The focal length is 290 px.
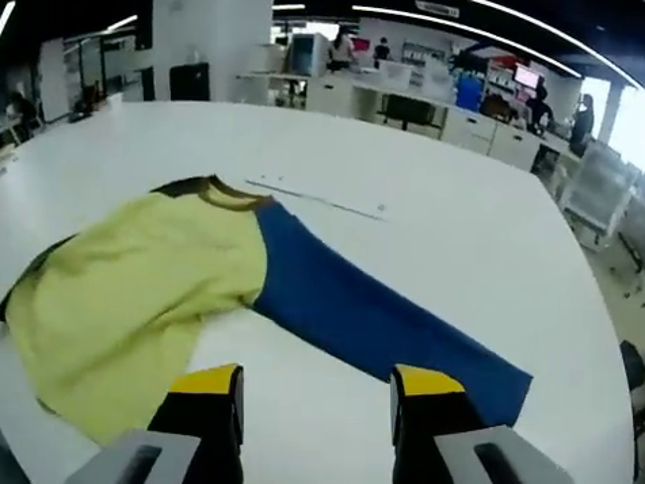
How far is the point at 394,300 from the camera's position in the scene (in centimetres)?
30.9

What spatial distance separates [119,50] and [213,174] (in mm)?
6257

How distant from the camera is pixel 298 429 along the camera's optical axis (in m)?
0.199

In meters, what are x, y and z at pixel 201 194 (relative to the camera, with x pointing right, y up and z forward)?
(-0.208, 0.082, 0.459)

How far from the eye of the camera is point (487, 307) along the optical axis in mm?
318

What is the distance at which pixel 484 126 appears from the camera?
180.9 cm

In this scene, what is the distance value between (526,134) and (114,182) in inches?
96.36

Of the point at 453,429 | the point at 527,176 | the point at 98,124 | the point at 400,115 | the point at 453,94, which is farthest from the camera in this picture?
the point at 400,115

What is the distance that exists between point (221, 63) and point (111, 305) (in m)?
2.886

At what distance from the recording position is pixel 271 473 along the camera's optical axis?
0.165 metres

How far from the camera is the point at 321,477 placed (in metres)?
0.166

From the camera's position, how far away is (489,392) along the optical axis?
0.222 meters

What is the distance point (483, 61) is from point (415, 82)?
393.5 centimetres

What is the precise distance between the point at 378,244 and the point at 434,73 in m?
2.148

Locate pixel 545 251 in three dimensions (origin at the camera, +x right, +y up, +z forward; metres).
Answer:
(0.428, -0.017, 0.429)

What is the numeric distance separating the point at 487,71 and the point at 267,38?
4317 mm

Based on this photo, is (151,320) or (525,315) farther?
(525,315)

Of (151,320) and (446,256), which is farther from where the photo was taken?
(446,256)

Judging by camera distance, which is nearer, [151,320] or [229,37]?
[151,320]

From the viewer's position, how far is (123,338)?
0.749 feet

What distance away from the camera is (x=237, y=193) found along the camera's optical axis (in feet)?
1.537

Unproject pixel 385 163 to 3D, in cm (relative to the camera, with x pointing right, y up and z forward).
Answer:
(14.9, 18.6, 65.0)

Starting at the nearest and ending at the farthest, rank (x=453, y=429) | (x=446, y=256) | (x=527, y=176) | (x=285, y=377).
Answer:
(x=453, y=429), (x=285, y=377), (x=446, y=256), (x=527, y=176)
